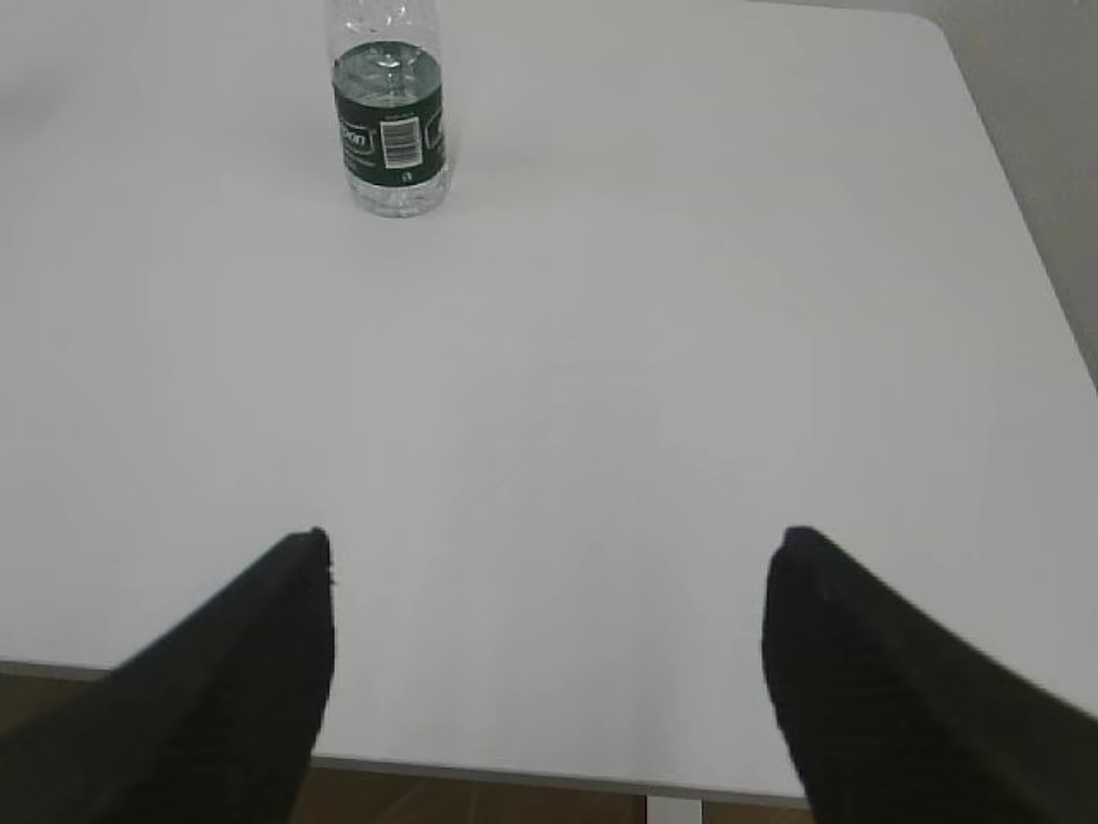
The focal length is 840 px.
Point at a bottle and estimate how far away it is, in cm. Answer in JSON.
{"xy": [383, 42], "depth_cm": 39.6}
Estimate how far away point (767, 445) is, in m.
0.386
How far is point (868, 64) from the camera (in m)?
0.578
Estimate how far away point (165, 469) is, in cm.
36.0
